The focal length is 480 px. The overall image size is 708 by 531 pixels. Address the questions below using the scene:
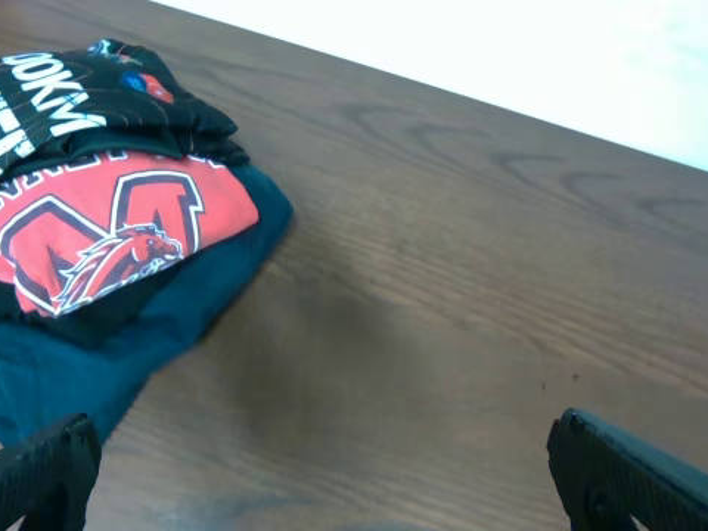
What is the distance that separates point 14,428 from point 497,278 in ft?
1.467

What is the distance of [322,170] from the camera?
1.777 ft

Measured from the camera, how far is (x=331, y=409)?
1.340ft

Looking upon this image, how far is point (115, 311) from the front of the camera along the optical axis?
0.333 m

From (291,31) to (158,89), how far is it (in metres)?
0.340

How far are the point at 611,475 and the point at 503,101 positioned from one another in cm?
65.7

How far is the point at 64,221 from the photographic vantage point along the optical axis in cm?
28.0

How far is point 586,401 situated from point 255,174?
14.80 inches

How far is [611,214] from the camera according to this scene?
60.9 centimetres

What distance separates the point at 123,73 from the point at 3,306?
0.599 ft

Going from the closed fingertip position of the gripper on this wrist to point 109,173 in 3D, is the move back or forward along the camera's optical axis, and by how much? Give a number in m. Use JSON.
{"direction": "forward", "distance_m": 0.205}

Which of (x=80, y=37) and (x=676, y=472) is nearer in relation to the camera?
(x=676, y=472)

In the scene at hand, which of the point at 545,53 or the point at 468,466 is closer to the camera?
the point at 468,466

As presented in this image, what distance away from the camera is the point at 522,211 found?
578 mm

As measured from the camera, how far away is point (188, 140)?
13.58 inches

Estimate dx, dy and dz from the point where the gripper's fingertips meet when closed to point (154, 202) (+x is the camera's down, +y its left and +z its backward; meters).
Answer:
(-0.076, 0.127, -0.217)

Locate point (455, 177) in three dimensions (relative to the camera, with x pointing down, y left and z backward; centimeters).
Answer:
(-10.5, -12.0, -58.1)

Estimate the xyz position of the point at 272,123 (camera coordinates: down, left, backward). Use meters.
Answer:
(-0.168, 0.097, -0.561)

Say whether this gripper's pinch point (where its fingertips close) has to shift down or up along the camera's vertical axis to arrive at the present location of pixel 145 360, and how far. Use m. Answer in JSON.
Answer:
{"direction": "down", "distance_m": 0.035}

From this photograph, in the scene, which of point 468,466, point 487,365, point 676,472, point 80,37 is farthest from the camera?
point 80,37

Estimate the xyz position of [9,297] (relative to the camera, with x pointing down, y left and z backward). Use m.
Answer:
(0.020, 0.218, -0.289)

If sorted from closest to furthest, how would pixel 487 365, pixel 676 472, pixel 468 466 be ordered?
pixel 676 472 → pixel 468 466 → pixel 487 365

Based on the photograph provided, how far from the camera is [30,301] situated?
0.269m

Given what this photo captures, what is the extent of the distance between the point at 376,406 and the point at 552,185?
14.65 inches

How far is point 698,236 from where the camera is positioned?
0.624 m

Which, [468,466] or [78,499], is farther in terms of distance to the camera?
[468,466]

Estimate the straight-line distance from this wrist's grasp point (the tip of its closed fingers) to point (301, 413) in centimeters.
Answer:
32.1
